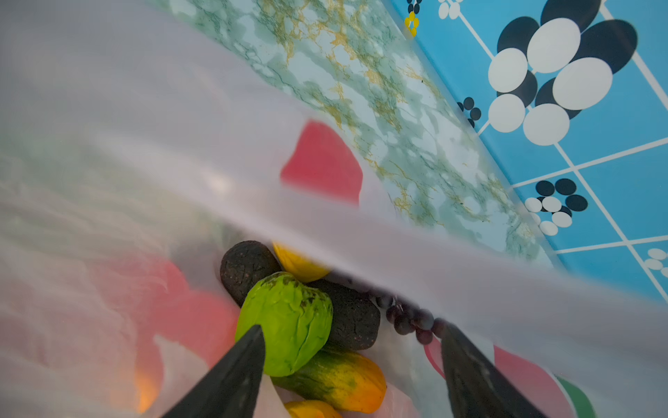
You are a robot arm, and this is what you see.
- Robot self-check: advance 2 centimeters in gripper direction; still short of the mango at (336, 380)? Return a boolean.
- True
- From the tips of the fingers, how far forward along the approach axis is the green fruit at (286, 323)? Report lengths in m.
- 0.055 meters in the pointing direction.
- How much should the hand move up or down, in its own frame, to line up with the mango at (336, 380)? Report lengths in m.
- In the gripper's own frame, the vertical correction needed to align with the mango at (336, 380) is 0.128 meters down.
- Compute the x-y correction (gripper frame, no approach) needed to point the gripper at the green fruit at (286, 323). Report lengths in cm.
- It's 4.6 centimeters to the left and 6.2 centimeters down in the gripper's frame.
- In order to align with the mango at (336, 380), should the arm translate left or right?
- Easy: left.
